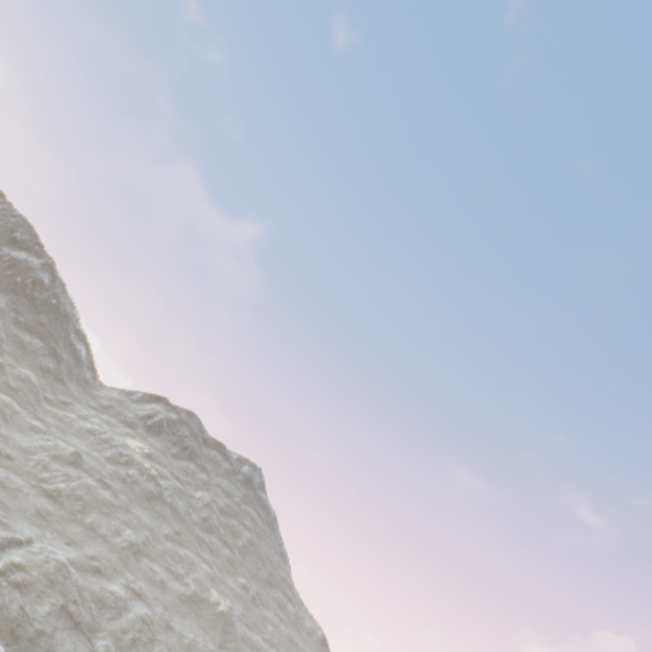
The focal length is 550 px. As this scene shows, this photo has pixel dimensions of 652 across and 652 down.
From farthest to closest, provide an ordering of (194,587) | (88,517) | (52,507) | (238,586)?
1. (238,586)
2. (194,587)
3. (88,517)
4. (52,507)

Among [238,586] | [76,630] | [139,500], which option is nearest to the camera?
[76,630]

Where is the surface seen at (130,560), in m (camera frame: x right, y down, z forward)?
(-19.49, 23.09, 52.06)

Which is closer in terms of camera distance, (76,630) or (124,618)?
(76,630)

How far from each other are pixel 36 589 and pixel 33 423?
34628mm

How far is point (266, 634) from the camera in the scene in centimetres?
7075

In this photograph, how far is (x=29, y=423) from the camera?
202 ft

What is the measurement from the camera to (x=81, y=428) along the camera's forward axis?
73.6m

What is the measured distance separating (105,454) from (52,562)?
3647cm

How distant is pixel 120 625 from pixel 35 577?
8.35 meters

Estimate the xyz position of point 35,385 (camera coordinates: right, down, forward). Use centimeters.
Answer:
(-4064, 838, 7136)

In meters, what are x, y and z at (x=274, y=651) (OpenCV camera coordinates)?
(-6.87, 40.08, 67.66)

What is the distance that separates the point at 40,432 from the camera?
61.9 m

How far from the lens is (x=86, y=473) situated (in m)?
60.7

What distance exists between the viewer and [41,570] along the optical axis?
35263mm

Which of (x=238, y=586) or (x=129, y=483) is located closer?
(x=129, y=483)

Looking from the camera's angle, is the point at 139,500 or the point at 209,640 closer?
the point at 209,640

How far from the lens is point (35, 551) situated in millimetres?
36836

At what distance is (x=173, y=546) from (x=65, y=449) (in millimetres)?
17985

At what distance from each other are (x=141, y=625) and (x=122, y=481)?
98.6 ft

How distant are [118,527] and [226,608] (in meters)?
16.3

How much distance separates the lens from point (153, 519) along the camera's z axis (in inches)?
2681

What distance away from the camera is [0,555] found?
109ft
